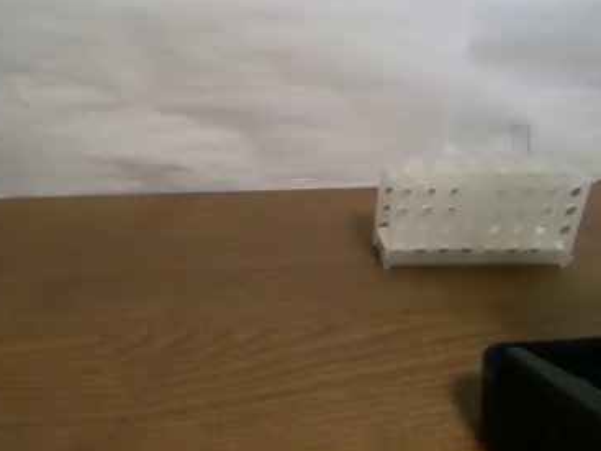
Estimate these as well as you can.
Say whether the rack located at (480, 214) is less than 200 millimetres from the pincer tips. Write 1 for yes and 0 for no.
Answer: 0
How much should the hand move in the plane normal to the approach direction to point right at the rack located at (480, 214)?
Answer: right: 208 millimetres, down: 165 millimetres
